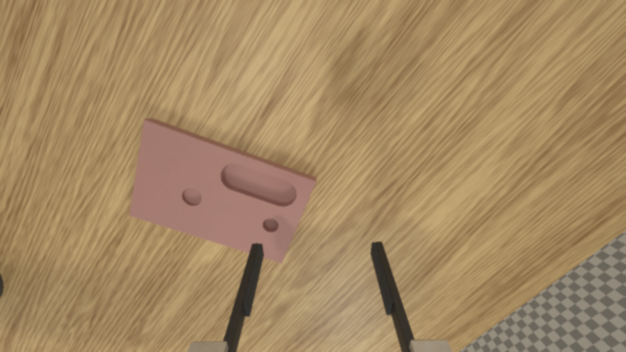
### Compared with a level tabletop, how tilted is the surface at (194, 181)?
roughly 0°

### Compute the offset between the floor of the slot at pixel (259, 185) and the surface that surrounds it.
roughly 0.7 centimetres

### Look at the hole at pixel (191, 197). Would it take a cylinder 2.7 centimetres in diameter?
no

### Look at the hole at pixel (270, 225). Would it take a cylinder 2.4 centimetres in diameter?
no

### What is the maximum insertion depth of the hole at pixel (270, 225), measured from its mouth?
roughly 0.6 centimetres

